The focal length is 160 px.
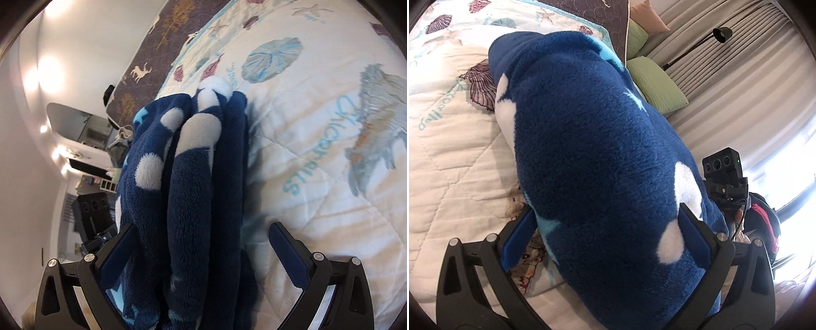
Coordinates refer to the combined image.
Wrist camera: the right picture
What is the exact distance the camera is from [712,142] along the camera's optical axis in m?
1.005

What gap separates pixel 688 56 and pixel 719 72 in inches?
11.90

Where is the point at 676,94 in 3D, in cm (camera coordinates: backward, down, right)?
(-94.6, -46.4, 49.4)

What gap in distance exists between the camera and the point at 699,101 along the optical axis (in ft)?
3.301

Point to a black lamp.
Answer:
(722, 34)

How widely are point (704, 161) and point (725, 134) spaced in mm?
973

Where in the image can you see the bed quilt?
[447, 142]

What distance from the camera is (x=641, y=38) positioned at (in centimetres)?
99.6

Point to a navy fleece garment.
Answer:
(592, 152)

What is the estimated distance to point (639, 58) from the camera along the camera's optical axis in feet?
3.501

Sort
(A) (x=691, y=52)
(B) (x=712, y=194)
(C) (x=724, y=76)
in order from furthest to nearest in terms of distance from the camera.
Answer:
(A) (x=691, y=52)
(C) (x=724, y=76)
(B) (x=712, y=194)

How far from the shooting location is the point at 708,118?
0.992m

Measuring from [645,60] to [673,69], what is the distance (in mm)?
252

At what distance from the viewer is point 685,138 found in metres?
1.147

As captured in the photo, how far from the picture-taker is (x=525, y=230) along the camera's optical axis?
0.079 m

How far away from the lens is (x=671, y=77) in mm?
1100

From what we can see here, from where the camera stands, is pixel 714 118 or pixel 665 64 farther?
pixel 665 64

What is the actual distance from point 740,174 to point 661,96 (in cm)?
89.6

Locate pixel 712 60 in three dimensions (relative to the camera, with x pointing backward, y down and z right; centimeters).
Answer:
(-82.8, -79.0, 83.5)
